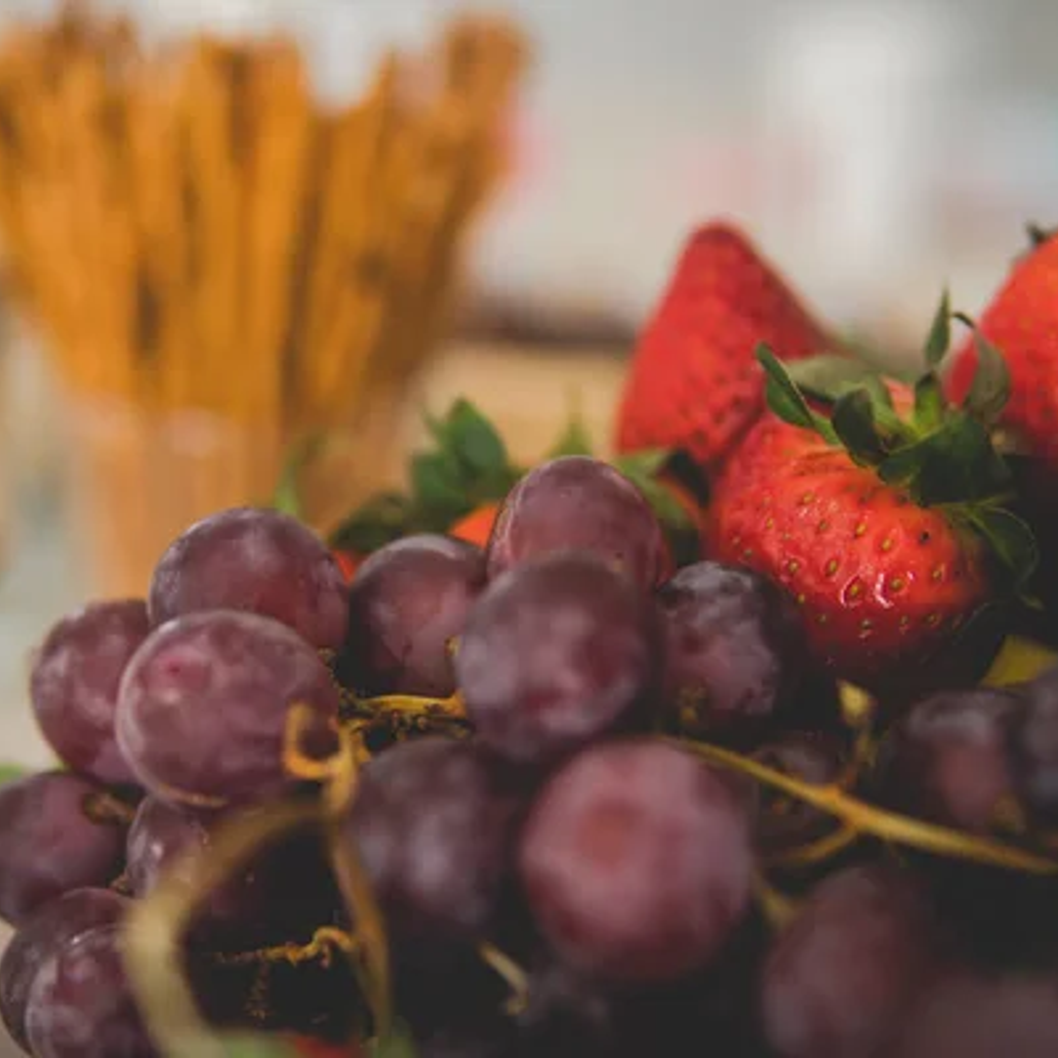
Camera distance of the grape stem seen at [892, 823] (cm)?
16.9 cm
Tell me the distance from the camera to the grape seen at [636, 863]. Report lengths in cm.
16.3 cm
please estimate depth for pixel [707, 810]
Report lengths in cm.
16.5 cm
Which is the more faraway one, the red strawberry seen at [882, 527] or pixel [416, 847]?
The red strawberry seen at [882, 527]
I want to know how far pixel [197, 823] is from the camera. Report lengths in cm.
18.8 cm
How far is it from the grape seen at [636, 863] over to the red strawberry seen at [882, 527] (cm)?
5.6 cm
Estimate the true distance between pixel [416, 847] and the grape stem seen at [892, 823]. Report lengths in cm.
3.8 cm
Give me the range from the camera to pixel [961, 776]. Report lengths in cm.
17.4 cm
